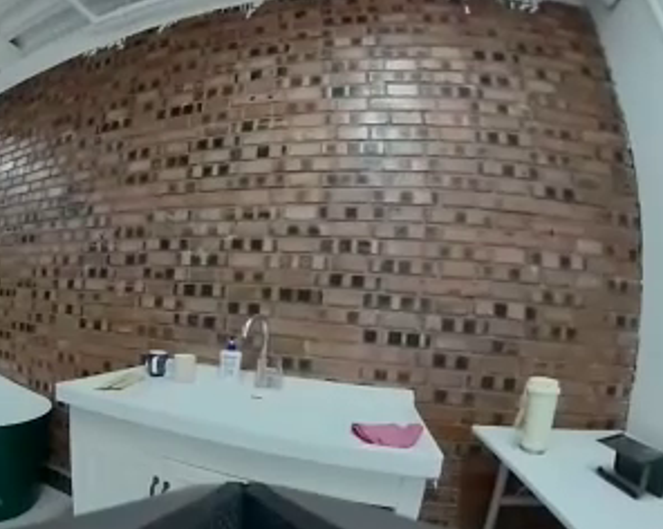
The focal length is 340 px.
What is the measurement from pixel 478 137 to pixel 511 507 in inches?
51.14

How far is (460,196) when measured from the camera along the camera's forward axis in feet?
4.01

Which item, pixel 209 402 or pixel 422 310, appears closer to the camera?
pixel 209 402

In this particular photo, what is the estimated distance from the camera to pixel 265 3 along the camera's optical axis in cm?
139.9

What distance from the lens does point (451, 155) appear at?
1.24 metres

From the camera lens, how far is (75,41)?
1489 millimetres

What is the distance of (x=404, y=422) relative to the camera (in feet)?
2.91

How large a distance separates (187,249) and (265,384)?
611 mm

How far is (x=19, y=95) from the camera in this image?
148.5 centimetres

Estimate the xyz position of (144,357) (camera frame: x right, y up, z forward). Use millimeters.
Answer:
(-761, -374, 1207)

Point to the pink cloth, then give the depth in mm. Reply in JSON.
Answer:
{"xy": [386, 438], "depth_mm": 729}

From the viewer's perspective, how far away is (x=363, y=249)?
3.983ft

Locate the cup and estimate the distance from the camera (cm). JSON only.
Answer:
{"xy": [538, 411], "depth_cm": 80.7}

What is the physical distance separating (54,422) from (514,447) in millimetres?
1927

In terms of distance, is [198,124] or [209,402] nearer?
[209,402]

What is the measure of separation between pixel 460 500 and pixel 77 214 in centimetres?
204.5

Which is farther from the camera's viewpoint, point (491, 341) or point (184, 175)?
point (184, 175)

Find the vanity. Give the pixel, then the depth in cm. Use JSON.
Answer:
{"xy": [204, 415], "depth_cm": 72.0}

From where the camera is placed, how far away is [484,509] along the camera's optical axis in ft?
3.48

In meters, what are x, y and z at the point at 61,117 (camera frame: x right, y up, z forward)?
(-1.382, 0.857, 1.412)
